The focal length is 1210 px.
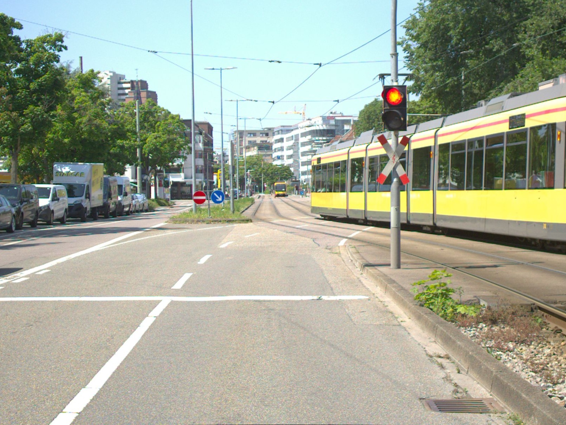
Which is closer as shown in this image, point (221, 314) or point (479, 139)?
point (221, 314)

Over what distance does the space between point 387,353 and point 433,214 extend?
24.2m

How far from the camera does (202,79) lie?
5484cm

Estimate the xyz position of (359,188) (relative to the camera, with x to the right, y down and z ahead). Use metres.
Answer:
(2.97, -0.92, 46.92)

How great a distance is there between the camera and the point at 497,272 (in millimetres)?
19415

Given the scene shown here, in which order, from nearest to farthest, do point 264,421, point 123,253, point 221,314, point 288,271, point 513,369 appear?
1. point 264,421
2. point 513,369
3. point 221,314
4. point 288,271
5. point 123,253

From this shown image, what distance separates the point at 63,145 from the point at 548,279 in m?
55.2

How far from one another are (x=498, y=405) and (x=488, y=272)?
10.8 meters

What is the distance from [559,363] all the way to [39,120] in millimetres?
51792

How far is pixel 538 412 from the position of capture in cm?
774

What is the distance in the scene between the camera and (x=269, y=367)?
10432 mm

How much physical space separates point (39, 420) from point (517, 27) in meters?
56.5

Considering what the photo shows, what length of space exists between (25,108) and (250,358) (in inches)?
2038

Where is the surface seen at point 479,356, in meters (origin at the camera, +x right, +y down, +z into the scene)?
(1.65, 1.20, 10.18)

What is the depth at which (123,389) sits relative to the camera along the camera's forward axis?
9191mm

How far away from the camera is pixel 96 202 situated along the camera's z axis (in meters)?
64.0

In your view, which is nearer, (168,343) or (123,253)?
(168,343)

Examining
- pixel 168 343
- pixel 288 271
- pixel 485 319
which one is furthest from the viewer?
pixel 288 271

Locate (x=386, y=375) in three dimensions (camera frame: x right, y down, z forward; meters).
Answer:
(0.86, 1.34, 10.05)

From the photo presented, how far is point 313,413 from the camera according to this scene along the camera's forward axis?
27.2 feet

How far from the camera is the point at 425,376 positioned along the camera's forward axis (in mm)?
9961

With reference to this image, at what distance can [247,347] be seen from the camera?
11649mm

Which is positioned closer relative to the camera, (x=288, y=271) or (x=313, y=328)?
(x=313, y=328)
